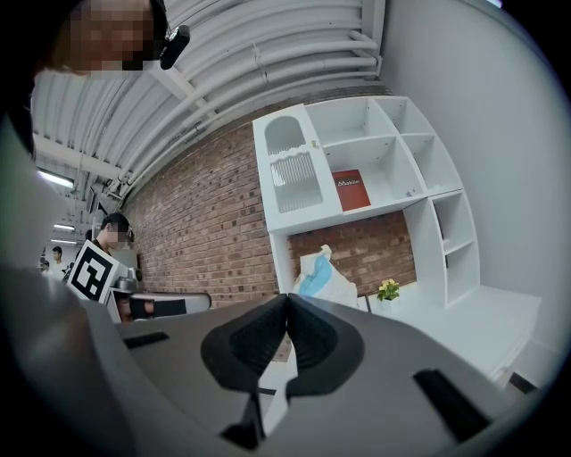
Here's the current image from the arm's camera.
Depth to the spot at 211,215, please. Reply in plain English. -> It's roughly 103.2 centimetres from the lens.
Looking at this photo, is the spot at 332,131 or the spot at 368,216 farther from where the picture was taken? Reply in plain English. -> The more distant is the spot at 332,131.
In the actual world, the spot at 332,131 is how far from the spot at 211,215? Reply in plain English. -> Around 112.0 centimetres.
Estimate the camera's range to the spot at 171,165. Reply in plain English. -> Its depth is about 134.3 centimetres.
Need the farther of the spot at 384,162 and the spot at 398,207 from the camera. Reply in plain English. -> Farther: the spot at 384,162
